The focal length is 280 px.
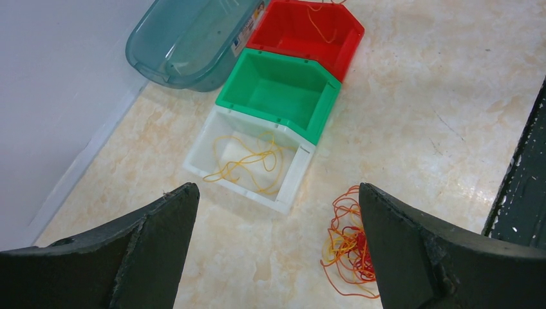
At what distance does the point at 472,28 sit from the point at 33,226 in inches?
37.28

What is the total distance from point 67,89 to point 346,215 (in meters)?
0.585

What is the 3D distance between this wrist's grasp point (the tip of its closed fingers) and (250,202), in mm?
341

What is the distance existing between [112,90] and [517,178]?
2.537 feet

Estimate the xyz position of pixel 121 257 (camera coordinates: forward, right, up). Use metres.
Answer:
(0.077, -0.044, -0.029)

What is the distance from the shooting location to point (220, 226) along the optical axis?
0.480m

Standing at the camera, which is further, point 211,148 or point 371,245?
point 211,148

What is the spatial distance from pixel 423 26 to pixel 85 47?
0.653 m

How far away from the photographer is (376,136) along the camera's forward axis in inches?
18.12

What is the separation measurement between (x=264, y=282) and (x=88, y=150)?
500 mm

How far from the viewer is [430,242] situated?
0.078 meters

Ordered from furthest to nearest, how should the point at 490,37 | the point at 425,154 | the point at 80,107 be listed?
the point at 80,107, the point at 490,37, the point at 425,154

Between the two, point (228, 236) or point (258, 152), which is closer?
point (228, 236)

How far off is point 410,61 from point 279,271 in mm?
422

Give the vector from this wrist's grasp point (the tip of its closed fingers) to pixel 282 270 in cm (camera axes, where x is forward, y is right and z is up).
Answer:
(27.9, 0.8, -15.9)

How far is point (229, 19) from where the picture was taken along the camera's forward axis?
25.64 inches

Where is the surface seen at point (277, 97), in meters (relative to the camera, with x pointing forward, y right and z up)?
(0.536, 0.000, 0.110)

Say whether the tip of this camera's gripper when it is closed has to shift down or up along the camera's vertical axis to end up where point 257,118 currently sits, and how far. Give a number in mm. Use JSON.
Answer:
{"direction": "up", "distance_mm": 77}

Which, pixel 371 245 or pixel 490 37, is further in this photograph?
pixel 490 37

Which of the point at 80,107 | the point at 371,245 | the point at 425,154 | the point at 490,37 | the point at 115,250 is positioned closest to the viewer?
the point at 115,250

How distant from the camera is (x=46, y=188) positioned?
593mm

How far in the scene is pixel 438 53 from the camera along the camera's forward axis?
1.576ft

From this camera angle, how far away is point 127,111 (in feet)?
2.107

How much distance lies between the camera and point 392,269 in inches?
4.12

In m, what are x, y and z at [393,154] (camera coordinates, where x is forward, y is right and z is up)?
(0.442, 0.185, 0.000)

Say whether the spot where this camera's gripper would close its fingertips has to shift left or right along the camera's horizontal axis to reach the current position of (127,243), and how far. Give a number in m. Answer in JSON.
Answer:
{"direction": "left", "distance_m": 0.044}

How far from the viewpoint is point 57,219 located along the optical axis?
0.584 m
